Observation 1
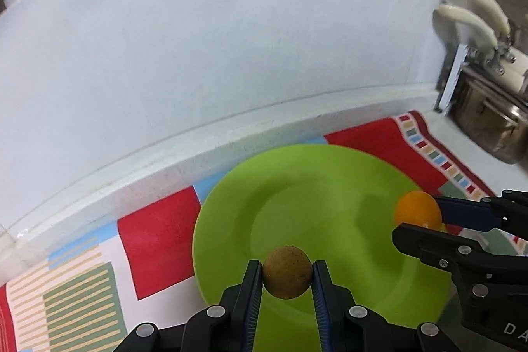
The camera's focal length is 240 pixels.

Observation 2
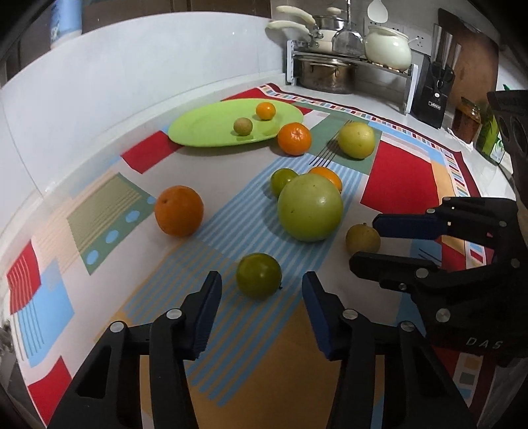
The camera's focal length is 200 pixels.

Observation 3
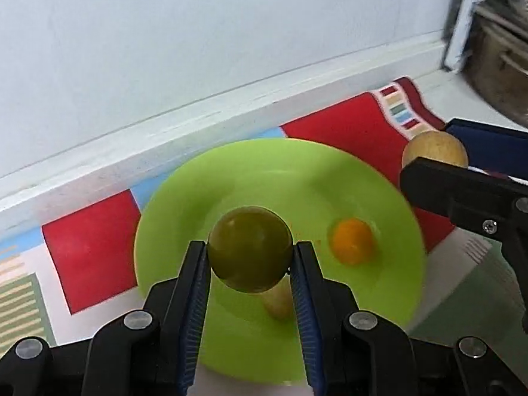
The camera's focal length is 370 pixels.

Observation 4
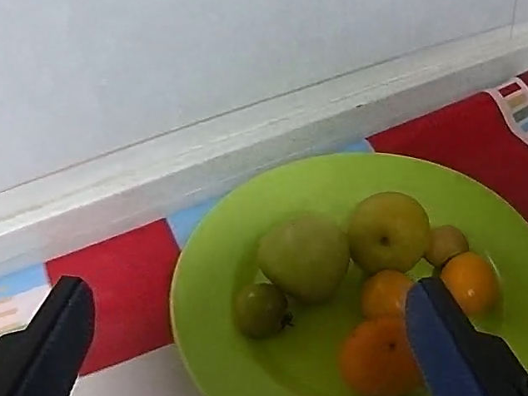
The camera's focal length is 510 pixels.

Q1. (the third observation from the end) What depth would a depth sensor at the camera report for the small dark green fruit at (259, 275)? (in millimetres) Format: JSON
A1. {"estimate_mm": 110}

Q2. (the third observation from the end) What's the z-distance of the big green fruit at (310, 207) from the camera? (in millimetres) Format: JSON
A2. {"estimate_mm": 125}

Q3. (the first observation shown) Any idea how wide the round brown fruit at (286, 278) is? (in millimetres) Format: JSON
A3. {"estimate_mm": 24}

